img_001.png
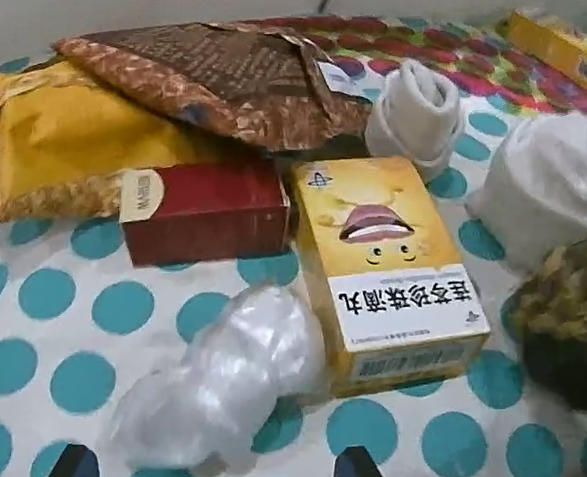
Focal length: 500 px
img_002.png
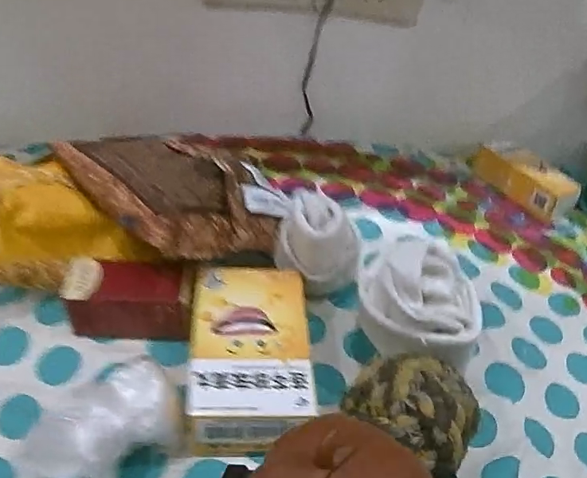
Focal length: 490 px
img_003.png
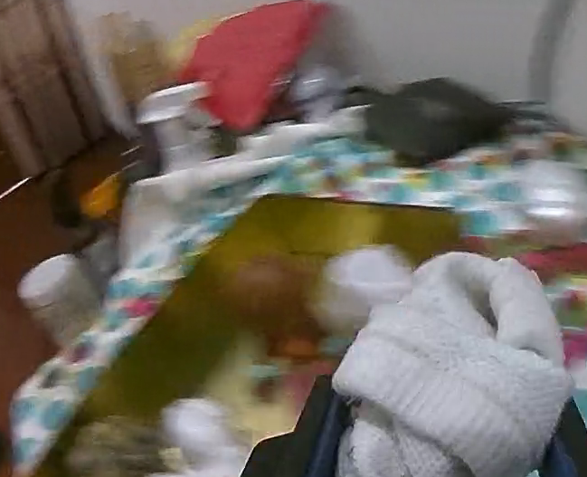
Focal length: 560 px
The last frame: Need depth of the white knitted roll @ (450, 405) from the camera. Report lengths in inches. 3.6
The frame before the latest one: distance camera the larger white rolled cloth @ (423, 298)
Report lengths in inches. 8.0
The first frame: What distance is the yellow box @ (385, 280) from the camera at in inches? 6.4
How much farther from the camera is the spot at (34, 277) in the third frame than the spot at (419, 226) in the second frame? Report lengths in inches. 11.2
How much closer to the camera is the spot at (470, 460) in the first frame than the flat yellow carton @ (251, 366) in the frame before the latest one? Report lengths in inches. 1.7
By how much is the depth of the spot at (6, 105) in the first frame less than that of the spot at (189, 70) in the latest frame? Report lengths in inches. 21.3
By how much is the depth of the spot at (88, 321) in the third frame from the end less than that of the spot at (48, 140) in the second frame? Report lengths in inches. 8.9
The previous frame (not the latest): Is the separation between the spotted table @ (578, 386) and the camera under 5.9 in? No
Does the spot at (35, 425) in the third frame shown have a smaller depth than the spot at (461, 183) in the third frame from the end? No
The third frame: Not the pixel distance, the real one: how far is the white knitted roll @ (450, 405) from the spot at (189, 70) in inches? 27.4
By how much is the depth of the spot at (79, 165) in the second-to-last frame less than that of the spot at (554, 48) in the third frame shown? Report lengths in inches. 6.5
